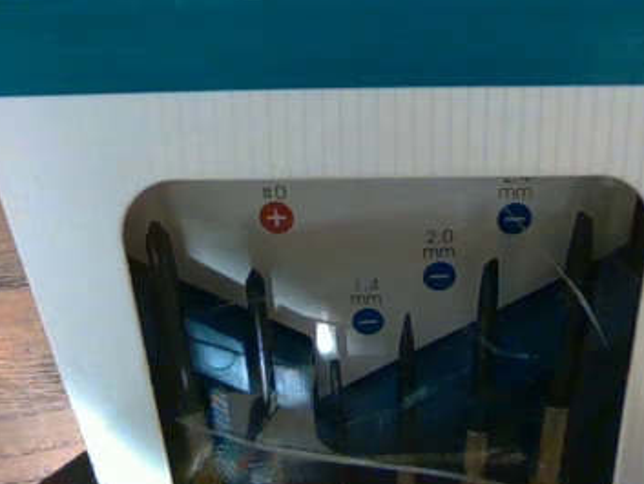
- Quick one: depth of the spot at (592,232)?
A: 63 millimetres B: 102 millimetres
- A: 63 millimetres
- Which is nearer to the camera, would you say: the spot at (427,75) or the spot at (22,358)?
A: the spot at (427,75) B: the spot at (22,358)
- A: the spot at (427,75)
- depth of the spot at (446,245)
A: 70 millimetres B: 40 millimetres
- A: 70 millimetres
- Please determine how far apart the spot at (442,309) and the spot at (592,232) are.
- 20 millimetres
